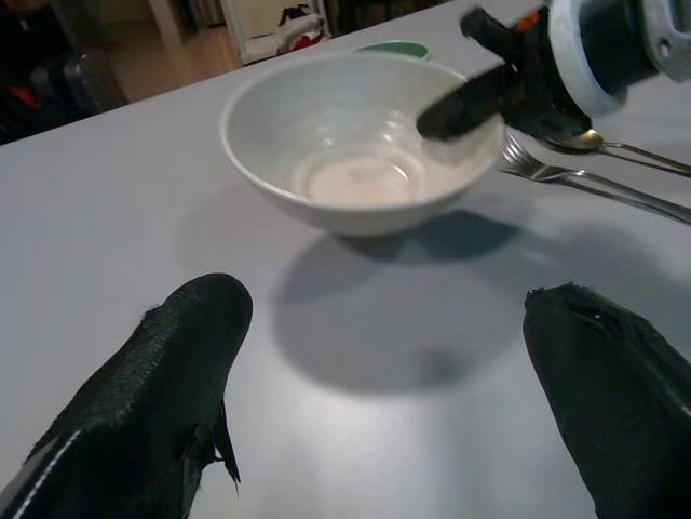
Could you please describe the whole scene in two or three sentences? A white bowl is at a light-coloured tabletop, with a dark gripper on a black and white arm at its right rim and a metal fork and spoon lying nearby. Two worn, dark gripper fingers reach in from the bottom of the view, and part of a green rim shows behind the bowl. Beyond the table, there is a wooden-looking floor and some dark clutter in the background.
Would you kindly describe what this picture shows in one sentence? A second robot gripper is reaching to the rim of a white bowl over a pale table, with the camera's own dark gripper fingers in the foreground.
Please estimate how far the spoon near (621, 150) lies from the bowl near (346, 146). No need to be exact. 23 cm
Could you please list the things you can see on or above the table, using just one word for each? Bowl, fork, spoon, gripper
